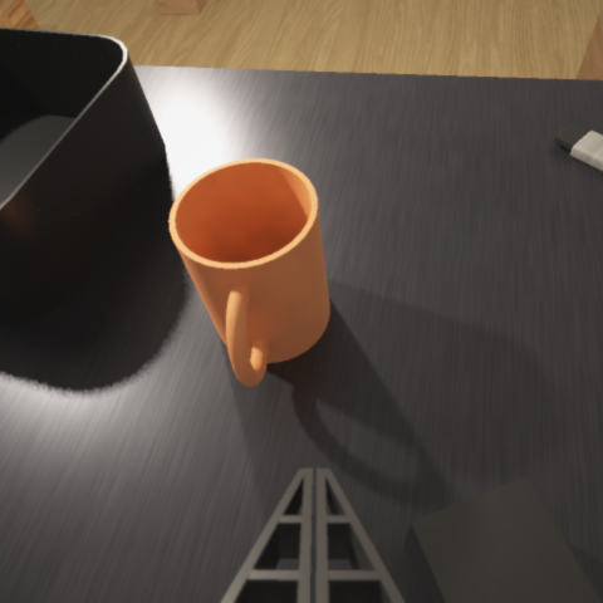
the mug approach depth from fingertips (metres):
0.213
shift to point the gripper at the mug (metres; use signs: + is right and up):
(-0.046, 0.038)
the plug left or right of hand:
right
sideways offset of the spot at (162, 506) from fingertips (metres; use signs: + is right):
-0.086
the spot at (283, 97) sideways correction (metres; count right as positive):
-0.033
